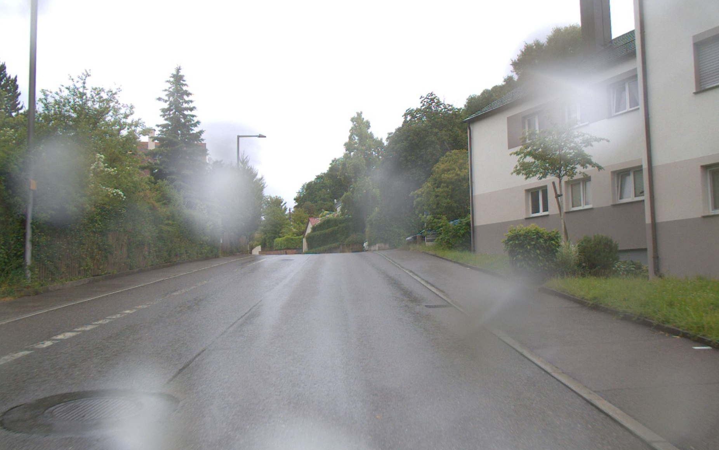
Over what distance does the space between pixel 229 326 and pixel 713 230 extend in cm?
1090

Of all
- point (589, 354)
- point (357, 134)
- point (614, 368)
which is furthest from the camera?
point (357, 134)

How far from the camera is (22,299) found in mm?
13419

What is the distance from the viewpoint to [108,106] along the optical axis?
24.9 metres

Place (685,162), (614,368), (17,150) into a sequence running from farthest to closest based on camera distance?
1. (685,162)
2. (17,150)
3. (614,368)

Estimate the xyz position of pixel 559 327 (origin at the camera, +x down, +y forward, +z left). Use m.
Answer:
(1.43, 9.11, -2.91)

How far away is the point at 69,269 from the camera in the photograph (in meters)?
16.0

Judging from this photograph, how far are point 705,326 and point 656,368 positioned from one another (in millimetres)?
1725

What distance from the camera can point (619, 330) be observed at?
8.48 m

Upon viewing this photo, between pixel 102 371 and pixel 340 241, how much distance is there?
69.9 metres

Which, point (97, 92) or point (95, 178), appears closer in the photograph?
point (95, 178)

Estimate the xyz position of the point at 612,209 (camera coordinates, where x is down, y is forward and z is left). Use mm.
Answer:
(-482, 20580, -8354)

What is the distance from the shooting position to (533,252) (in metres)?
15.5

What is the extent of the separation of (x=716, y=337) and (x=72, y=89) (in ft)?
75.3

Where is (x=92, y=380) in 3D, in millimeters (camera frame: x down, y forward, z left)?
(1501, 6393, 2713)

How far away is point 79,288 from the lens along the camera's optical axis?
15.6 metres

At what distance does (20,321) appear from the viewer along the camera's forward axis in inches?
415

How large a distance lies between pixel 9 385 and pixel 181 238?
20.9 m

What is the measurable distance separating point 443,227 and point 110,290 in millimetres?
21804

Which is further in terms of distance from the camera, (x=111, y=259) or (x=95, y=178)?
(x=111, y=259)

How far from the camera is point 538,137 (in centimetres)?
1950

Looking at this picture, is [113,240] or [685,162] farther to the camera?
[113,240]

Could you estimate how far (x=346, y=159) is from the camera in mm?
75183
